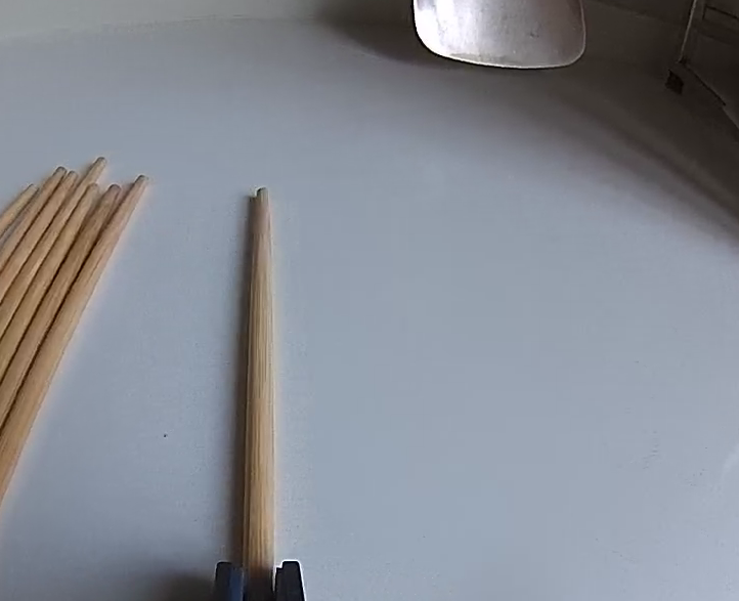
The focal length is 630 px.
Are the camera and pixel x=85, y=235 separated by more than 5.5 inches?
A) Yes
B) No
A
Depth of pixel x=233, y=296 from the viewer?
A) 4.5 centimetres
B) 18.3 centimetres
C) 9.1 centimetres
B
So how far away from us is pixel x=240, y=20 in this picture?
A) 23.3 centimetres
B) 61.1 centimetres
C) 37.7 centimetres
C
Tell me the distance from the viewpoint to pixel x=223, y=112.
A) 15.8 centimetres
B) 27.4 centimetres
B
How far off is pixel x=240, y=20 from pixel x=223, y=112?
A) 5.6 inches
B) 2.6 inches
A
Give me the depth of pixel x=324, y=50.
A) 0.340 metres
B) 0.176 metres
A
